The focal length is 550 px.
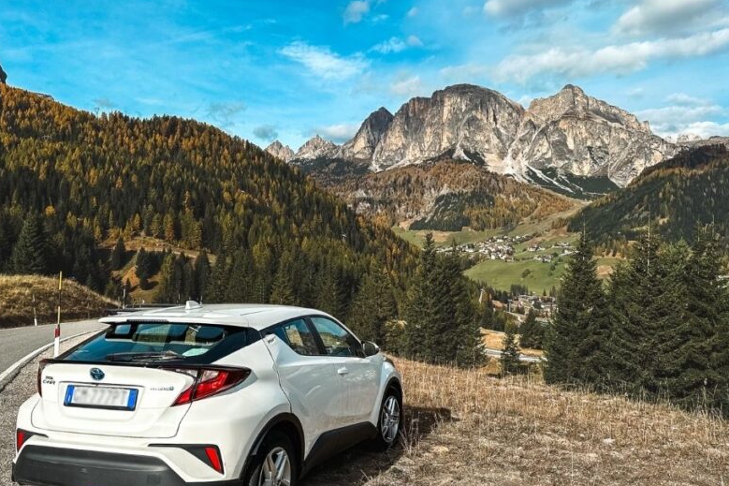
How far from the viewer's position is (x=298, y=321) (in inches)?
238

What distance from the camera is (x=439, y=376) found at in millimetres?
15039

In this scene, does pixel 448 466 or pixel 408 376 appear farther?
pixel 408 376

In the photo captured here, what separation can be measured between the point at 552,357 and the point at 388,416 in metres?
45.9

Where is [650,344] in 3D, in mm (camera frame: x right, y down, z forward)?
(20330, 7206, 38536)

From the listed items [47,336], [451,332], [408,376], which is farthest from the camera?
[451,332]

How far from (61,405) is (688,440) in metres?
8.49

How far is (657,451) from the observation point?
299 inches

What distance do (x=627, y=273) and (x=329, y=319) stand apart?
149ft

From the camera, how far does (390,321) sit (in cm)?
6946

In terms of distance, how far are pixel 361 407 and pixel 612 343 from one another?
4201cm

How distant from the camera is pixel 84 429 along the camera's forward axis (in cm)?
454

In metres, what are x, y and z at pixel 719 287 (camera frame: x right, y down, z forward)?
(26.38, 3.38, 40.41)

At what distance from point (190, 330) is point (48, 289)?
3998 centimetres

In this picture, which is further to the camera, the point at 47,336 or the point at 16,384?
the point at 47,336

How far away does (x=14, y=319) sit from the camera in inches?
1194

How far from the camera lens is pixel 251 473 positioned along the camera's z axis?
4.55 meters

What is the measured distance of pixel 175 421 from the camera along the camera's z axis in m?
4.35

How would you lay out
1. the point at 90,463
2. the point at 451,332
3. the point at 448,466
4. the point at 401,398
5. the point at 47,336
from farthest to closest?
the point at 451,332 → the point at 47,336 → the point at 401,398 → the point at 448,466 → the point at 90,463

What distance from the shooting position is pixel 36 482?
4574 millimetres

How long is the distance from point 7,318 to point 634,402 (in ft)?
100

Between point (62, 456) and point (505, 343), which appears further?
point (505, 343)

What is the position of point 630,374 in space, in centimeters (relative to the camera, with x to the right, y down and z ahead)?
(2003, 990, 4086)
